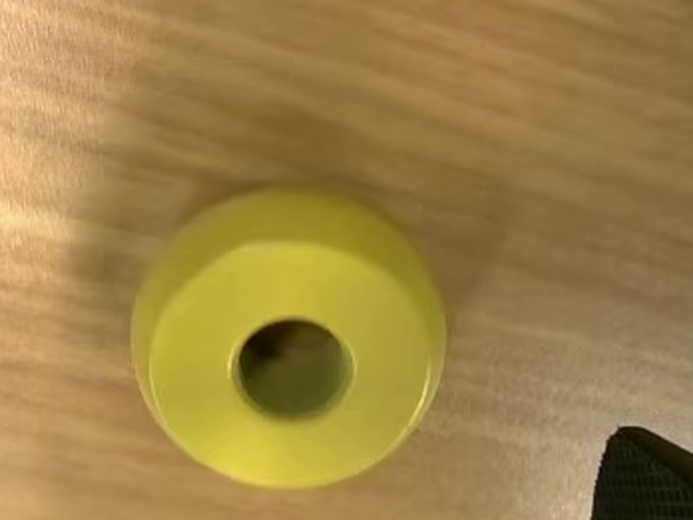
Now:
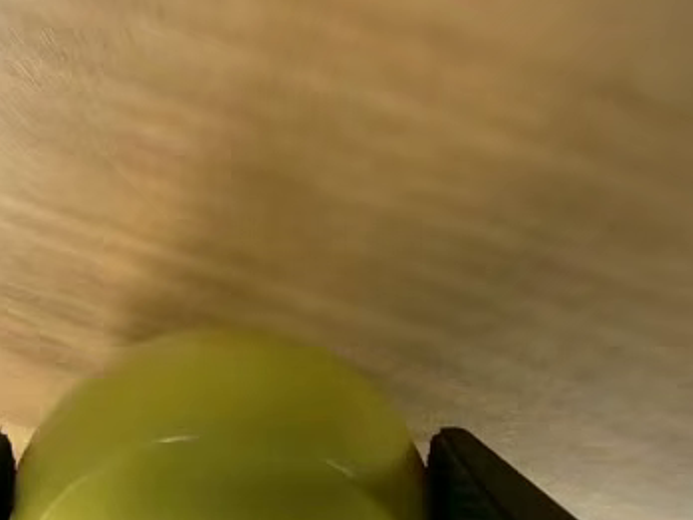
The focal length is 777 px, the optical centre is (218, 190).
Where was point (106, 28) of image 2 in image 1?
out of view
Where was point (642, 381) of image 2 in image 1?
[608, 123]
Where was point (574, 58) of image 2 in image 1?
out of view
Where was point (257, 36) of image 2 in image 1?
out of view
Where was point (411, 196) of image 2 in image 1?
out of view
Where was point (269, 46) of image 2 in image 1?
out of view
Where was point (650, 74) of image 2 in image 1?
out of view
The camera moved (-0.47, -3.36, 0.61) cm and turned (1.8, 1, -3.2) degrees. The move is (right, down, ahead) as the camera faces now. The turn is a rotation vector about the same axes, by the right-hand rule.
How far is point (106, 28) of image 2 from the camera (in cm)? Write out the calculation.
Match in image 1: out of view, so can't triangulate
Estimated depth ≈ 10.5 cm
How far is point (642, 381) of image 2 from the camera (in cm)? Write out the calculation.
Match in image 1: (608, 123)
Lens distortion: small
With the camera's turn undone = (608, 123) rotated by (-1.8, -1, 3.2) degrees = (593, 169)
Shift in y = 169 - 381 = -212 px
Pixels from centre = 169 - 190 = -21 px
Depth = (focal length · move down - pixels from centre · move ahead) / shift = (777 · (-3.36) - (-21) · 0.61) / (-212) = (-2610.72 - (-12.81)) / (-212) = -2597.91 / (-212) = 12.3 cm
